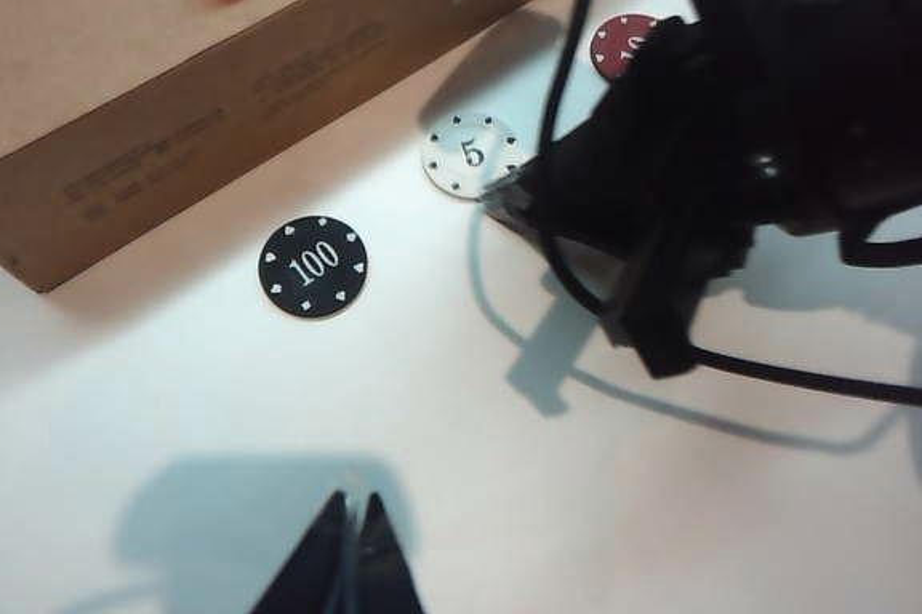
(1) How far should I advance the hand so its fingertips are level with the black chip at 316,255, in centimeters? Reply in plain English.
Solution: The forward offset of the black chip at 316,255 from the gripper's fingertips along the gripper's pointing direction is 15.8cm.
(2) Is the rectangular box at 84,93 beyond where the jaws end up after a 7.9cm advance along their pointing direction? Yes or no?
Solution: Yes
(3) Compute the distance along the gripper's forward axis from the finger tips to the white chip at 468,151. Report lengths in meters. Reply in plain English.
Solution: The approach depth from the fingertips to the white chip at 468,151 is about 0.196m.
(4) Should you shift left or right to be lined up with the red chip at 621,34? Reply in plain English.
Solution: The lateral correction needed for the red chip at 621,34 is to the right.
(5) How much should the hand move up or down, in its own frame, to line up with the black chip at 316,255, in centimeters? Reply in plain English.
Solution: The up/down move of the end effector in its own frame that lines it up with the black chip at 316,255 is 5.3cm down.
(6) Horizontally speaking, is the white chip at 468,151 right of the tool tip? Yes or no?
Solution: Yes
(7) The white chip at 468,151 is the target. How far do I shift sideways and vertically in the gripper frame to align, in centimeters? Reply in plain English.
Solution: The in-plane displacement from the gripper axis to the white chip at 468,151 amounts to 2.5cm right and 2.9cm down.
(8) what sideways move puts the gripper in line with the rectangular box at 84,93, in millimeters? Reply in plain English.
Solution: Seen from the wrist camera, the rectangular box at 84,93 is offset from the fingertips by 89mm left.
